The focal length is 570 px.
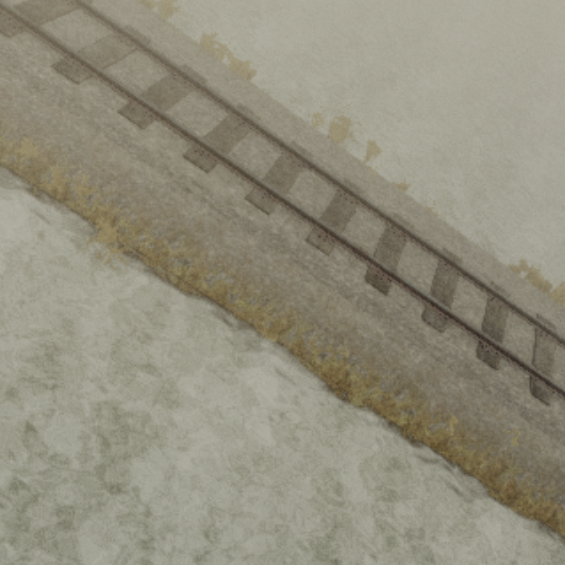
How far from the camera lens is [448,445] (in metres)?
10.5

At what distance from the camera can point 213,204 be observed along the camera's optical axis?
10918 mm

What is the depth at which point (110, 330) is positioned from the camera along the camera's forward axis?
9.55 metres

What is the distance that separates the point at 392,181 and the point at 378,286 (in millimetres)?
5072

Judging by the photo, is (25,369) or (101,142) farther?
(101,142)

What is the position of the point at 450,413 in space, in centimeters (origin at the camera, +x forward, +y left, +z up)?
(1053, -325, -252)

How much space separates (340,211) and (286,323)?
309 cm

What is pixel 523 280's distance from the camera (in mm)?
14070

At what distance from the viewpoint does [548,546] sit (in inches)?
411

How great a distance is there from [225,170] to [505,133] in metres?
13.3

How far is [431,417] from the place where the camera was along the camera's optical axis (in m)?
10.5

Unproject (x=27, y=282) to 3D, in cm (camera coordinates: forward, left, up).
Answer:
(946, 403, -2)

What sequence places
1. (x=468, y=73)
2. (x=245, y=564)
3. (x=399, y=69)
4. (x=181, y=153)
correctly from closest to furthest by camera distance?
(x=245, y=564) < (x=181, y=153) < (x=399, y=69) < (x=468, y=73)

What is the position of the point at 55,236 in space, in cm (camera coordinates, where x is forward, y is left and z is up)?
(1017, 385, 77)

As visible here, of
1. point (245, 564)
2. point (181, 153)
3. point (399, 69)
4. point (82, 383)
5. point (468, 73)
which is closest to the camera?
point (245, 564)

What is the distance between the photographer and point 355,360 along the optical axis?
10.5m

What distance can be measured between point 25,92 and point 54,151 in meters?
1.31

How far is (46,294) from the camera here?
9.47m

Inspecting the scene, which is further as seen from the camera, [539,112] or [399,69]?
[539,112]

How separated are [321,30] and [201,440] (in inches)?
576

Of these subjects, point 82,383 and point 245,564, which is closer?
point 245,564

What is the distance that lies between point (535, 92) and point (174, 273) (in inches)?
808

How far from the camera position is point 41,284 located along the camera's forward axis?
9.54 meters
